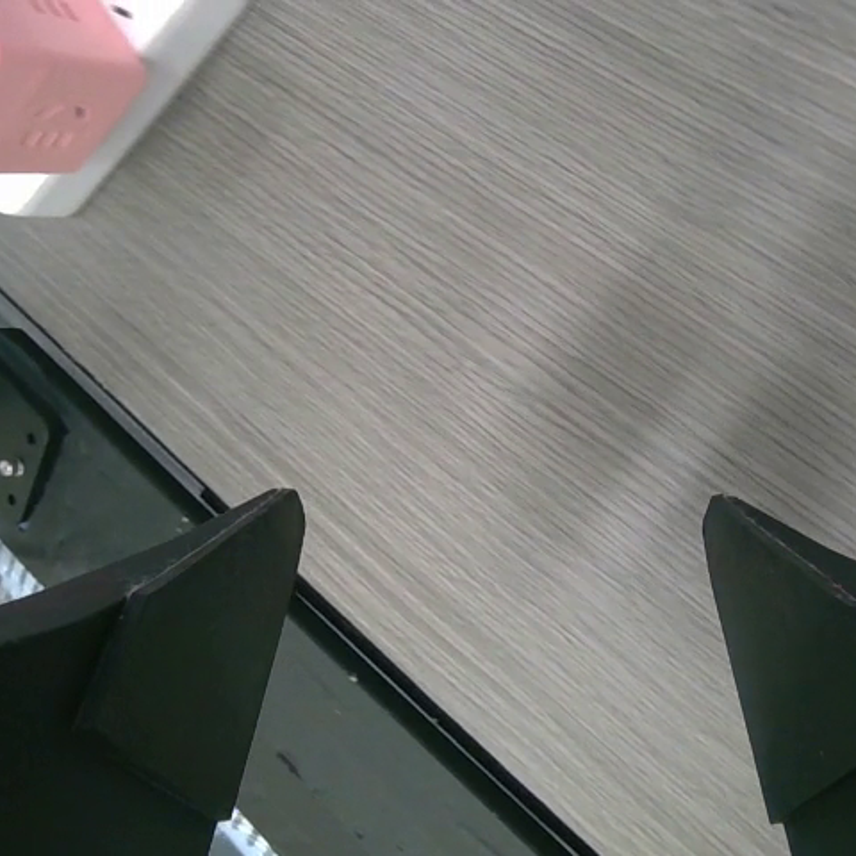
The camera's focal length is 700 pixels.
**Which direction word would guide someone correctly about where the pink square adapter at column 40, row 75 is relative to the power strip at column 175, row 34, right or left?
1: right
2: left**
2

**Of right or left, which half of the picture lacks the power strip at column 175, row 34?
1: left
2: right**
2

